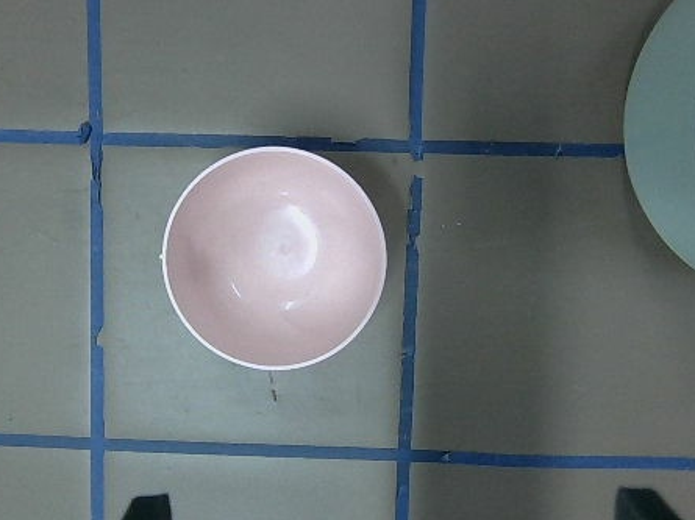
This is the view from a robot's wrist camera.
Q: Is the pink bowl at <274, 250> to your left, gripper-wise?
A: Yes.
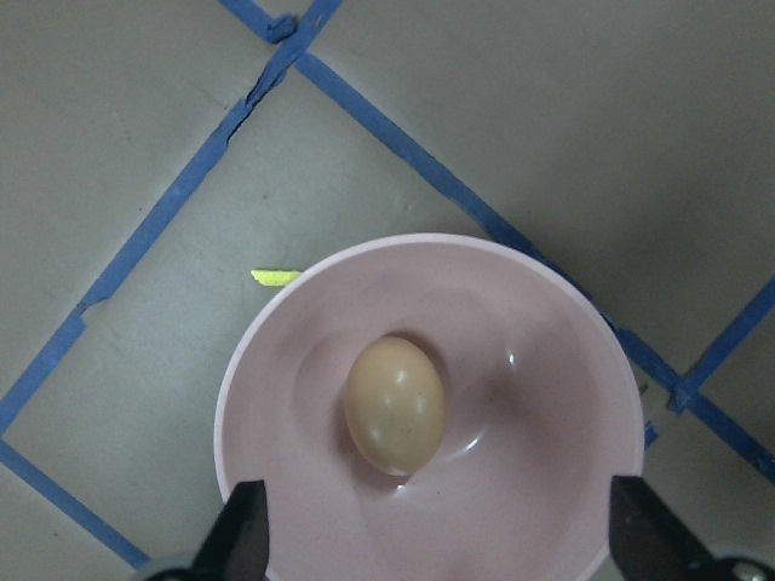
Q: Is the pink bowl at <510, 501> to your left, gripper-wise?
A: No.
